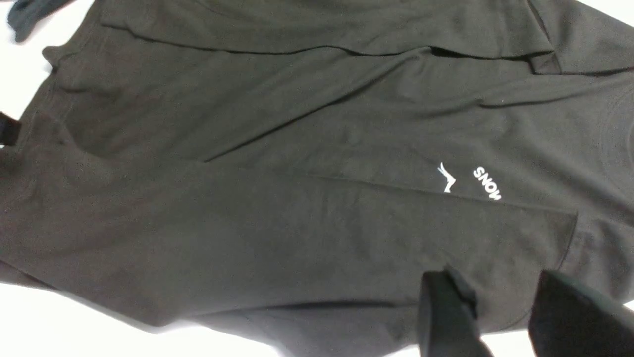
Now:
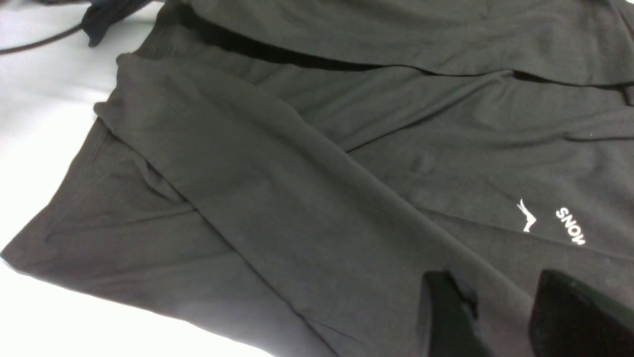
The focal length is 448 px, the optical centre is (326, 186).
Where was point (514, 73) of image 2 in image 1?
[432, 49]
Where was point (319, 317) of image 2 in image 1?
[255, 286]
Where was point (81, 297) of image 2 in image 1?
[10, 287]
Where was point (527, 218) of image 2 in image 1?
[447, 179]
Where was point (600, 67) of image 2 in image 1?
[508, 41]
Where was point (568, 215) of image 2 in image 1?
[485, 173]
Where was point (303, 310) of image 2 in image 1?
[239, 280]
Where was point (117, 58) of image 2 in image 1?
[44, 52]
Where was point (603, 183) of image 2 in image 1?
[515, 143]
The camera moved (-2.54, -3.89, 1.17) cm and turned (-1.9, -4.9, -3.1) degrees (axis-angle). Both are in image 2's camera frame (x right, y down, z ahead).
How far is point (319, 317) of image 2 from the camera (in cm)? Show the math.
Same point in image 1: (255, 286)
Lens distortion: small
Without the rotation = (255, 286) rotated by (1.9, 4.9, 3.1) degrees = (289, 267)
Disparity in y = 267 - 317 = -50 px
Pixels from centre = 267 - 186 = 81 px
Depth = (focal length · move down - pixels from centre · move ahead) / disparity = (448 · (-3.89) - 81 · 1.17) / (-50) = (-1742.72 - 94.77) / (-50) = -1837.49 / (-50) = 36.7 cm
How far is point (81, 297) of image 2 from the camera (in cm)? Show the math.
Same point in image 1: (10, 287)
Lens distortion: small
Without the rotation = (10, 287) rotated by (1.9, 4.9, 3.1) degrees = (62, 251)
Disparity in y = 251 - 297 = -46 px
Pixels from centre = 251 - 186 = 65 px
Depth = (focal length · move down - pixels from centre · move ahead) / disparity = (448 · (-3.89) - 65 · 1.17) / (-46) = (-1742.72 - 76.05) / (-46) = -1818.77 / (-46) = 39.5 cm
